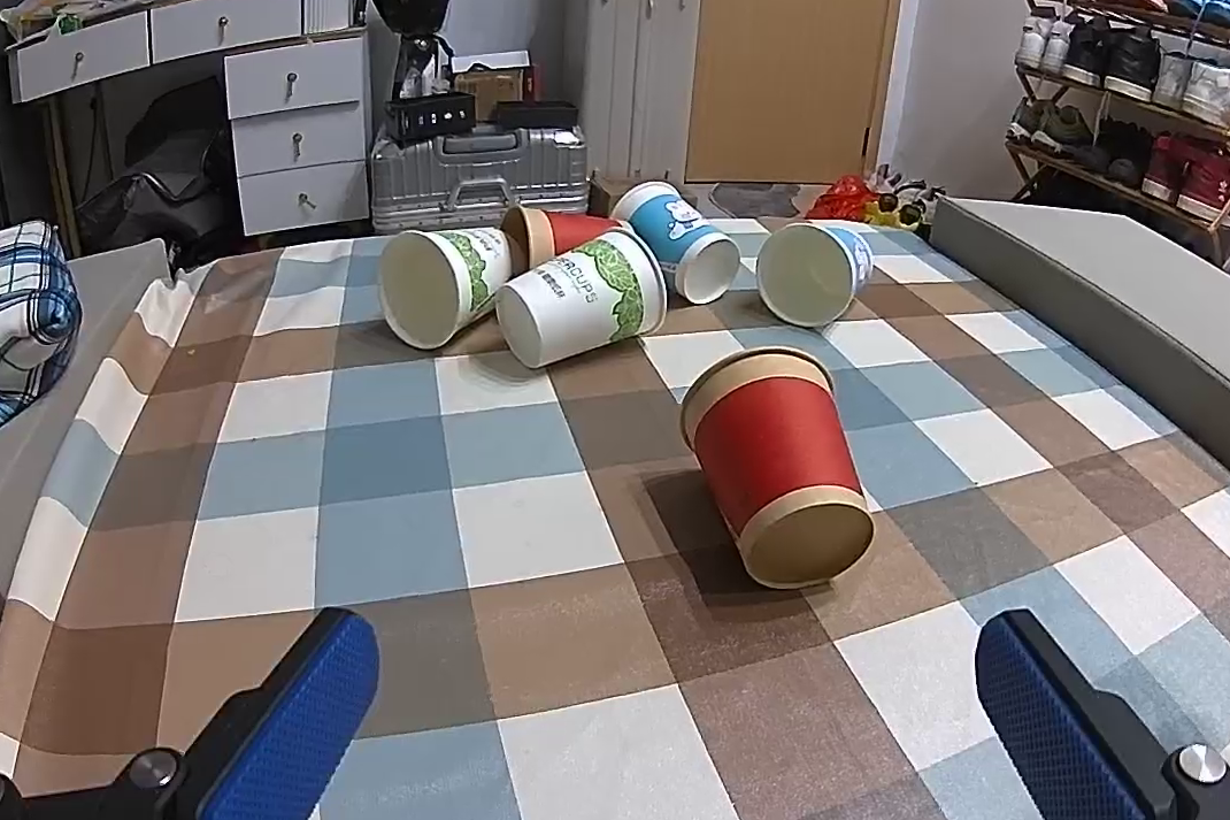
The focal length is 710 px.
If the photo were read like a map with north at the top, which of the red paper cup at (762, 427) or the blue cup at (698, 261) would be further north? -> the blue cup
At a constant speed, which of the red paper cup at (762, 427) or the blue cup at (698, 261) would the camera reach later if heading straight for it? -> the blue cup
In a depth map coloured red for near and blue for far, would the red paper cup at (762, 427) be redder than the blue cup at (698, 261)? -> yes
